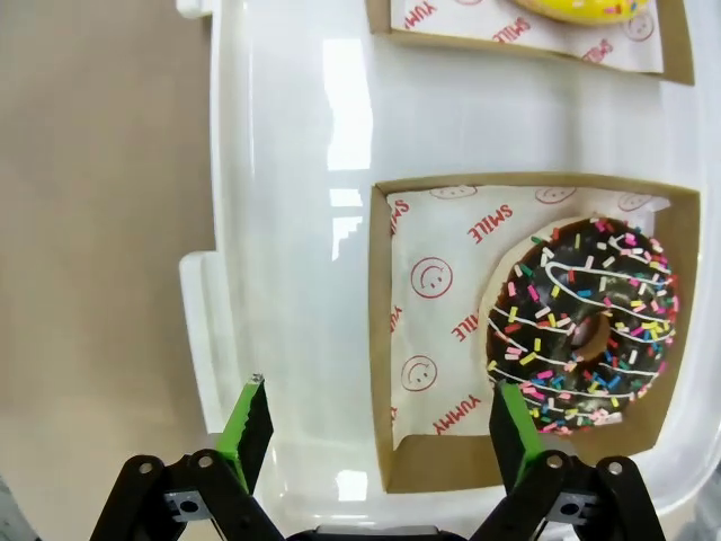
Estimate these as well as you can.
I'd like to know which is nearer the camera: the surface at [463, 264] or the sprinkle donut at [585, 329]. sprinkle donut at [585, 329]
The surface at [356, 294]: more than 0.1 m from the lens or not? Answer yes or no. yes
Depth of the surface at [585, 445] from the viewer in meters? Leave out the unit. 0.166
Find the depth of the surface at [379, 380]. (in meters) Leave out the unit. 0.176
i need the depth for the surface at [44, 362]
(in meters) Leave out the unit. 0.196
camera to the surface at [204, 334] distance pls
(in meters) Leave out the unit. 0.158
